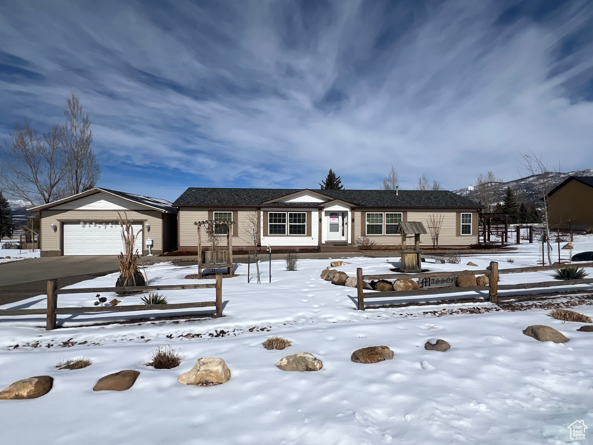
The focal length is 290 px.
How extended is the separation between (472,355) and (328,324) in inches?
104

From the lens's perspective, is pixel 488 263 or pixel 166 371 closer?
pixel 166 371

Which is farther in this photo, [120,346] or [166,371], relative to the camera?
[120,346]

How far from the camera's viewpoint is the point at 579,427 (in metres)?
2.85

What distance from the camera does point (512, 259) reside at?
14.0 meters

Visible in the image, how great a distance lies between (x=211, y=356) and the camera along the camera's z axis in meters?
4.62

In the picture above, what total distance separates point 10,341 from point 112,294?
3.09 metres

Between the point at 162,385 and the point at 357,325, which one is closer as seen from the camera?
the point at 162,385

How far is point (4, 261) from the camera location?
55.9 ft

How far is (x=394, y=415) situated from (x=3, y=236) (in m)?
56.6

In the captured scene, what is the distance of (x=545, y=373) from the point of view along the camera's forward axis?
3.82m

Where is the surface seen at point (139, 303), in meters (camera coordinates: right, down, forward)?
(-4.06, 2.10, 7.48)

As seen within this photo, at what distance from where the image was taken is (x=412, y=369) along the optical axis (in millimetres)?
4047

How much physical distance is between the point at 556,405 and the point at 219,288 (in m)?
5.73

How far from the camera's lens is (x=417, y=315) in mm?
6652

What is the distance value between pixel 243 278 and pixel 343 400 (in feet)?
25.7

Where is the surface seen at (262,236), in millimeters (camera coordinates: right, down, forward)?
(-2469, 1034, 21016)

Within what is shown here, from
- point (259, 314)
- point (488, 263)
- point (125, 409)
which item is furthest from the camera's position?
point (488, 263)

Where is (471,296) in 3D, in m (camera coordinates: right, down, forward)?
(4.83, 2.06, 7.98)

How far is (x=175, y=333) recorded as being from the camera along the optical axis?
5754mm

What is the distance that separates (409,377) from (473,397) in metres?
0.74

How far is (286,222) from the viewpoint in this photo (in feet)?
69.3

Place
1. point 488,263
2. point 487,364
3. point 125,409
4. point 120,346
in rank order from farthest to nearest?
point 488,263, point 120,346, point 487,364, point 125,409
